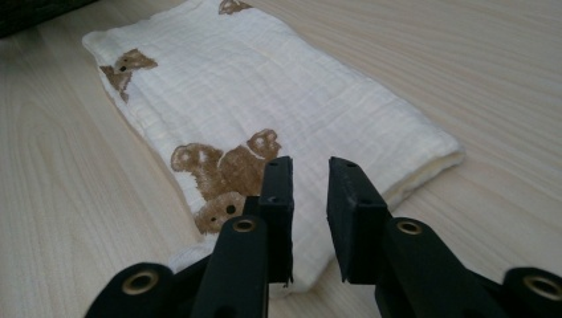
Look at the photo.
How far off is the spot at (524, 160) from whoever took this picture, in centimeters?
I'd say 16 cm.
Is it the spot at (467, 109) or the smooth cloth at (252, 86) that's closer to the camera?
The nearer one is the spot at (467, 109).
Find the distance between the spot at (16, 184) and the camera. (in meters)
Approximately 0.19 m.
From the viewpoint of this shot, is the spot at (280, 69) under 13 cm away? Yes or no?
No.
